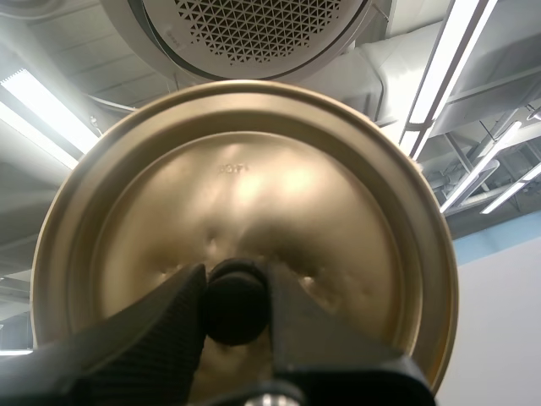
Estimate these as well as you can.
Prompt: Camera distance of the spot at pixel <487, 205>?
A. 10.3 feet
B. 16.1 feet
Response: B

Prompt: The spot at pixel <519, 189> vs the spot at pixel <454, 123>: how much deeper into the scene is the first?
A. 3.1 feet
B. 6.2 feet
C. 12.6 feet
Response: B

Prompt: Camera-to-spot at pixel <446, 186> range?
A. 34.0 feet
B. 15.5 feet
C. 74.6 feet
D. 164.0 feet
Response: B

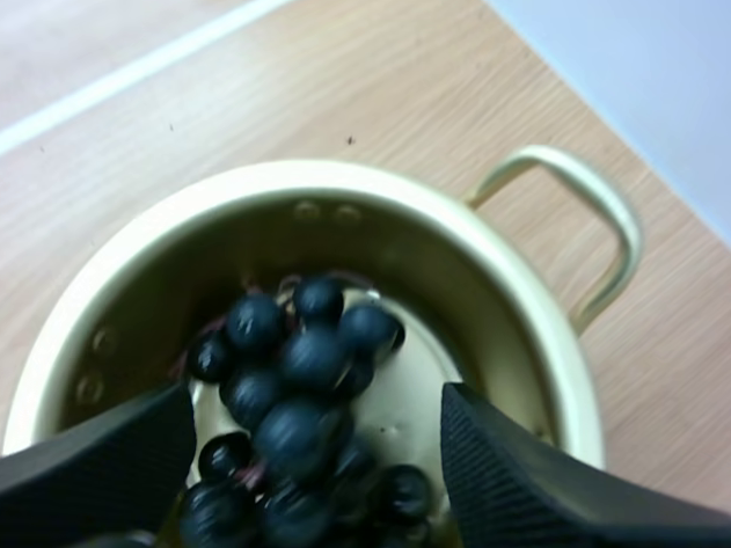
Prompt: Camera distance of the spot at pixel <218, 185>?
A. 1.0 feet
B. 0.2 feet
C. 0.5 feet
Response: C

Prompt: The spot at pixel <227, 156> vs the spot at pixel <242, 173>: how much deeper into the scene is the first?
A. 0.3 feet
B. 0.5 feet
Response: A

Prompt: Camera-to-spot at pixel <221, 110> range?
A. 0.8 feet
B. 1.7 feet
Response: A

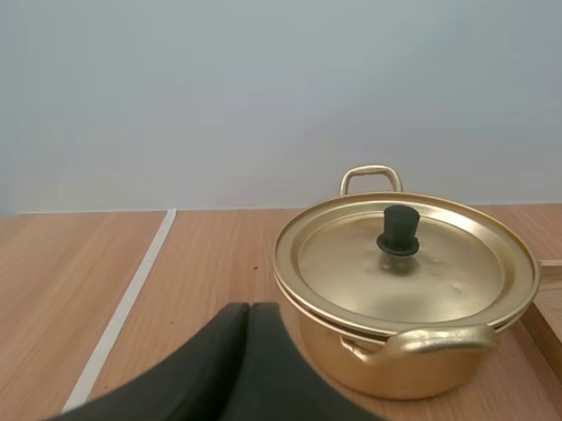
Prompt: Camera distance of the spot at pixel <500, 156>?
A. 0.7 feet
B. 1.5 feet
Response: B

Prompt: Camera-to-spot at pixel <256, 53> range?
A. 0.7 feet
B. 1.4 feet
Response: B

